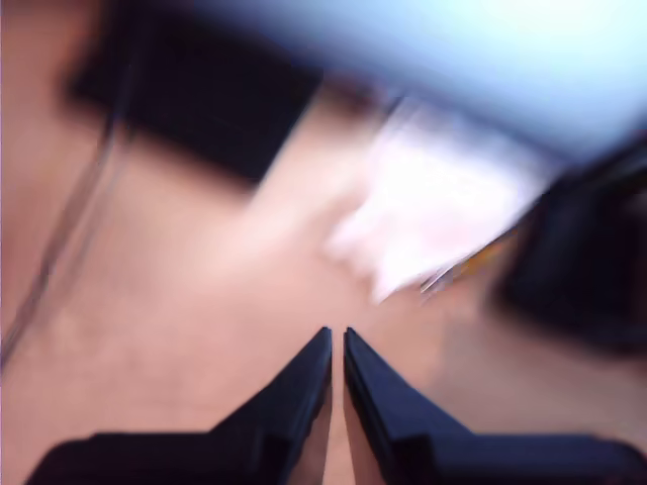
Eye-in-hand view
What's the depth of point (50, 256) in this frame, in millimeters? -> Looks like 316 millimeters.
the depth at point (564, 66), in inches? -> Its depth is about 7.1 inches.
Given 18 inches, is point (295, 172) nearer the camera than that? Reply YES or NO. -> YES
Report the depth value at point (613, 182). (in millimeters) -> It's about 305 millimeters away.
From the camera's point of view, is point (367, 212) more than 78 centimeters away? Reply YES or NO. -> NO
